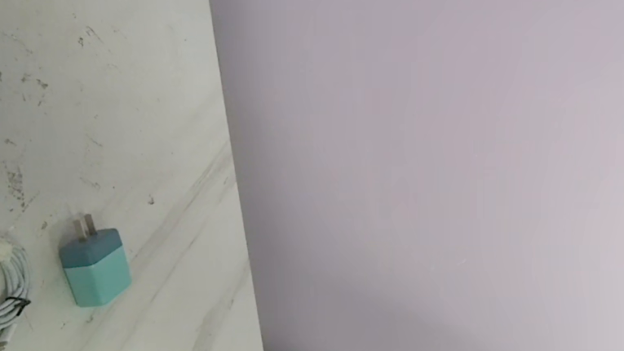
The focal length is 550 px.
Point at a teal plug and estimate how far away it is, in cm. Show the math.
Pixel: (95, 261)
Opposite edges: (80, 220), (108, 302)
Span in pixels = sqrt((108 - 80)**2 + (302 - 220)**2) = 87 px
Real span ~ 6.3 cm
Distance from the camera = focal length * real span / span in pixels = 550 * 6.3 / 87 = 39.8 cm
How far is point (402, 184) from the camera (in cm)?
75.1
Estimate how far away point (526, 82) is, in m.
0.706
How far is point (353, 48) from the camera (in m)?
0.740
